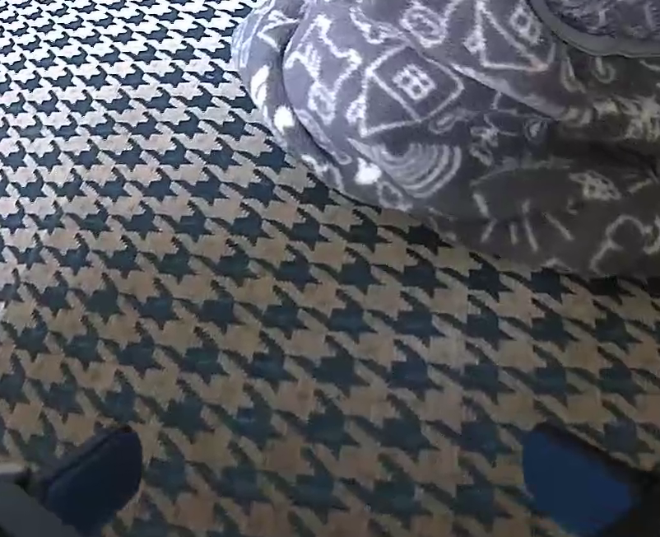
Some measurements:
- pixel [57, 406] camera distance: 203 mm
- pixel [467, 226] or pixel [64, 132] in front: pixel [467, 226]
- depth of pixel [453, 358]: 207 mm
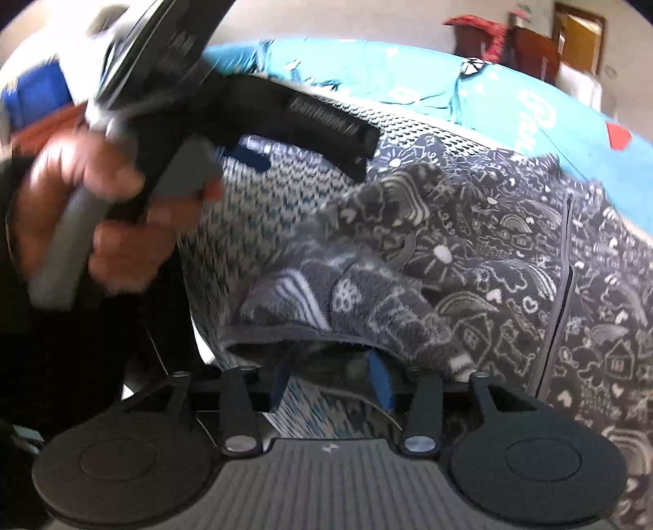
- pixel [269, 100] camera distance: 118 mm
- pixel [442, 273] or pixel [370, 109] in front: pixel [442, 273]
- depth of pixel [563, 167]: 395 mm
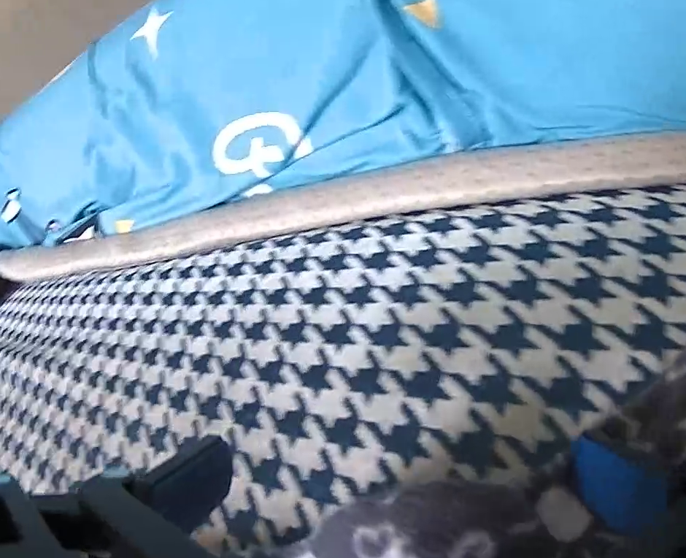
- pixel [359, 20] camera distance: 263 mm
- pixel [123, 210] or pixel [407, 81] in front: pixel [407, 81]
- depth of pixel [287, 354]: 232 mm
